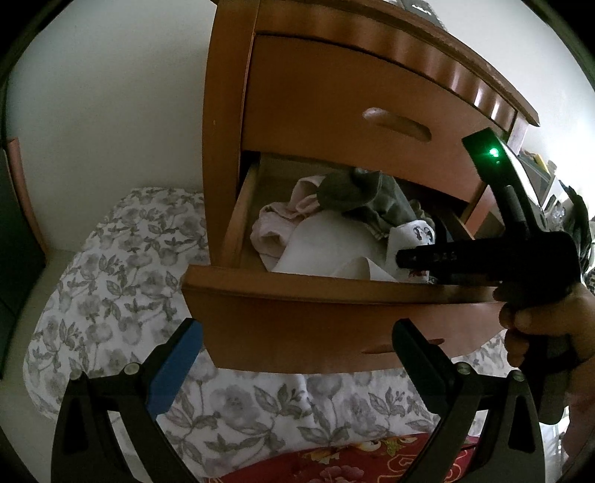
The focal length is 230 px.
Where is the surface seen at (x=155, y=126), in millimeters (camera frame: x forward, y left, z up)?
(504, 423, 386)

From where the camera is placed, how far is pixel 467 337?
0.661 feet

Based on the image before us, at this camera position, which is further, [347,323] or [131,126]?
[131,126]

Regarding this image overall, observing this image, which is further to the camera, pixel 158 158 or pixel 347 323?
pixel 158 158

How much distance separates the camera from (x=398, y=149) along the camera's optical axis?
25.1 cm

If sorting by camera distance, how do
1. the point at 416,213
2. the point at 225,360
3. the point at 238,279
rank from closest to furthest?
the point at 238,279 < the point at 225,360 < the point at 416,213

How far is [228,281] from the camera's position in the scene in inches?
4.75

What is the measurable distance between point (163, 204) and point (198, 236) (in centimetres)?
19.8

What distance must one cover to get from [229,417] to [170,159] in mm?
693

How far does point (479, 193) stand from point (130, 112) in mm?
904

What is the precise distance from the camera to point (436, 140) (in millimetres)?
235

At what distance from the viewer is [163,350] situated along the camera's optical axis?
0.078 m

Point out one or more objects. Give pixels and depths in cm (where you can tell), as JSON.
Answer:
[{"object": "floral sheet", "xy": [112, 260], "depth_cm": 40.9}, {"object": "red patterned cloth", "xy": [335, 464]}]

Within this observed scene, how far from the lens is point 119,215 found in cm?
51.7

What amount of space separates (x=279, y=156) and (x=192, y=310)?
31.1cm

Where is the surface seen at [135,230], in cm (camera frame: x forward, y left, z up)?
(49.0, 42.4, 6.6)

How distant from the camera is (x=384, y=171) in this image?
0.903 feet

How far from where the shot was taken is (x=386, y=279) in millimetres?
170
